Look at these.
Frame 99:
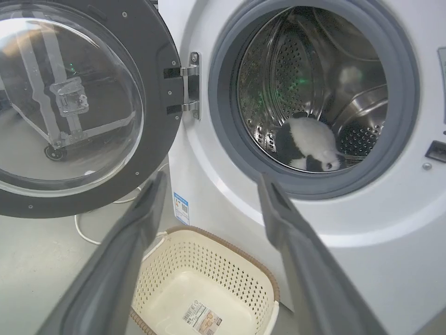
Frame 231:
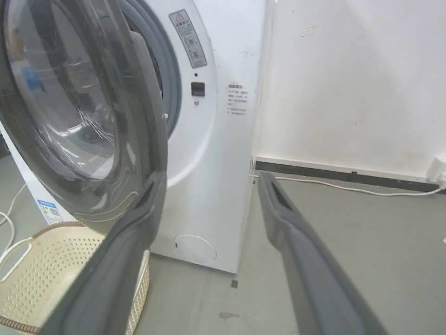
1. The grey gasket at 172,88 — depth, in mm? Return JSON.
{"value_mm": 374}
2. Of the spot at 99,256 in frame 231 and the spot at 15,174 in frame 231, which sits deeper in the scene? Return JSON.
{"value": "spot at 15,174 in frame 231"}
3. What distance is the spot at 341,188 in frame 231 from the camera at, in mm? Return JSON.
{"value_mm": 936}
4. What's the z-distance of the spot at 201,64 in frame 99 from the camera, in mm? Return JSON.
{"value_mm": 456}
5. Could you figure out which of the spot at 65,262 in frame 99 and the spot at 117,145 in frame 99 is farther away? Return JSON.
{"value": "spot at 65,262 in frame 99"}
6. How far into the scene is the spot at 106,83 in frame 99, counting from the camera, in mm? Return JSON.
{"value_mm": 329}
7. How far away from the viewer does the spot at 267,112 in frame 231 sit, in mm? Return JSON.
{"value_mm": 879}
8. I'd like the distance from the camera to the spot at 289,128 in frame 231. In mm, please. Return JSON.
{"value_mm": 904}
